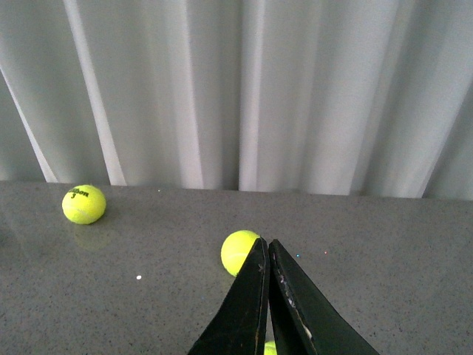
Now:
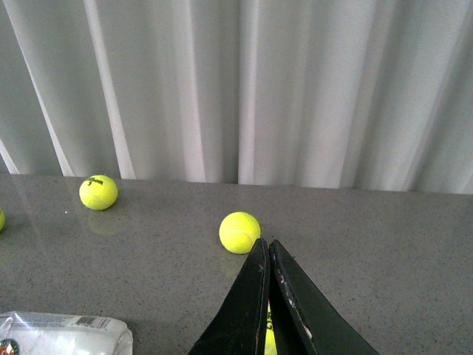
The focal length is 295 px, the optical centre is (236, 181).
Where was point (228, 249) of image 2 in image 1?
[230, 273]
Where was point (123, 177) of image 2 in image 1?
[112, 184]
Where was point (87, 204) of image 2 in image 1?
[71, 218]
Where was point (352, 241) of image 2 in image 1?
[367, 259]
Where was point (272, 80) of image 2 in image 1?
[278, 78]
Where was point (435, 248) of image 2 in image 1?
[460, 267]
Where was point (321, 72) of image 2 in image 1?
[333, 68]
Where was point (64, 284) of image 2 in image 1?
[43, 319]
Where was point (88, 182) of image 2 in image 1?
[71, 194]
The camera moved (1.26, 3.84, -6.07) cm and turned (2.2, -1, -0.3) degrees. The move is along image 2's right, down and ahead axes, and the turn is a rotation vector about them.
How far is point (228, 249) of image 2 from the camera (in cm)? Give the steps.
Same point in image 1: (230, 273)
Lens distortion: small
With the camera's turn undone = (230, 273) rotated by (-2.2, 1, 0.3) degrees = (235, 286)
Parallax in y = 286 − 249 = 37 px
Pixels from centre = 286 − 181 = 105 px
Depth = (focal length × move down − pixels from centre × move ahead) ÷ parallax = (295 × 3.84 − 105 × (-6.07)) ÷ 37 = (1132.8 − (-637.35)) ÷ 37 = 1770.15 ÷ 37 = 47.8 cm
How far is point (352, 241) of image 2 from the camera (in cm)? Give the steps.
Same point in image 1: (367, 259)
Lens distortion: small
With the camera's turn undone = (367, 259) rotated by (-2.2, 1, 0.3) degrees = (374, 273)
Parallax in y = 273 − 241 = 32 px
Pixels from centre = 273 − 181 = 92 px
Depth = (focal length × move down − pixels from centre × move ahead) ÷ parallax = (295 × 3.84 − 92 × (-6.07)) ÷ 32 = (1132.8 − (-558.44)) ÷ 32 = 1691.24 ÷ 32 = 52.9 cm
